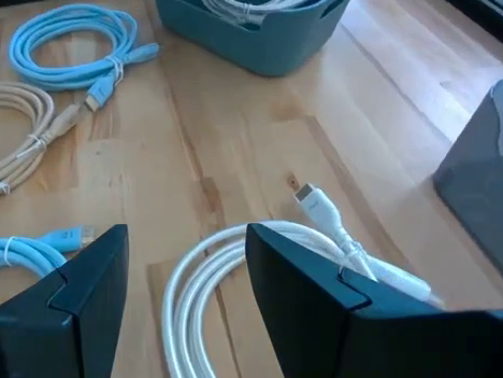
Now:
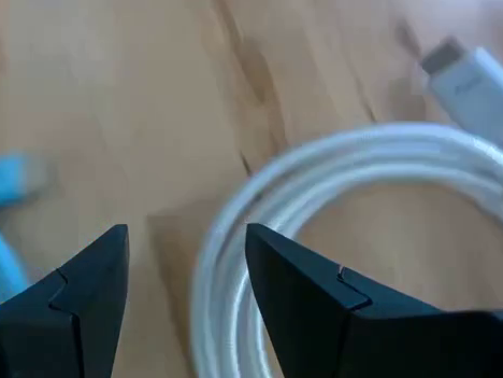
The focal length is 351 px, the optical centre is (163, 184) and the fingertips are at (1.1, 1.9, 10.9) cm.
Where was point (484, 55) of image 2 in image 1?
[319, 192]
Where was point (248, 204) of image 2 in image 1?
[200, 254]
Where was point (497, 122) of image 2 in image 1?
[327, 224]
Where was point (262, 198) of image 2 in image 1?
[207, 255]
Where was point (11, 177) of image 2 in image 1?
[79, 236]
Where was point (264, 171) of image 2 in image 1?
[210, 237]
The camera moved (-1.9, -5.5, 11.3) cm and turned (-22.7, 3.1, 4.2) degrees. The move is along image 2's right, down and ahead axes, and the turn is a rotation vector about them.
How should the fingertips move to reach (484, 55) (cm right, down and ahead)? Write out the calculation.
Same point in image 1: (319, 192)
Lens distortion: small
Corrected for the turn = (319, 192) rotated by (22.7, -3.1, -4.2) degrees = (303, 36)
Shift in x = 303 - 484 = -181 px
Pixels from centre = 303 - 163 = 140 px
Depth = (focal length · move right - pixels from centre · move ahead) / shift = (351 · (-1.9) - 140 · 11.3) / (-181) = (-666.9 - 1582) / (-181) = -2248.9 / (-181) = 12.4 cm
Right of the camera ≈ 11.5 cm
Down from the camera ≈ -4.6 cm
Offset = (right, down, depth) - fingertips = (11.5, -4.6, 12.4) - (1.1, 1.9, 10.9) = (10.4, -6.5, 1.5) cm
Between the fingers? no
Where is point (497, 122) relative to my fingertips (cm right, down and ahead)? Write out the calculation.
Same point in image 1: (327, 224)
Lens distortion: small
Corrected for the turn = (327, 224) rotated by (22.7, -3.1, -4.2) degrees = (308, 71)
Shift in x = 308 - 497 = -189 px
Pixels from centre = 308 - 163 = 145 px
Depth = (focal length · move right - pixels from centre · move ahead) / shift = (351 · (-1.9) - 145 · 11.3) / (-189) = (-666.9 - 1638.5) / (-189) = -2305.4 / (-189) = 12.2 cm
Right of the camera ≈ 11.8 cm
Down from the camera ≈ -2.2 cm
Offset = (right, down, depth) - fingertips = (11.8, -2.2, 12.2) - (1.1, 1.9, 10.9) = (10.7, -4.1, 1.3) cm
Between the fingers? no
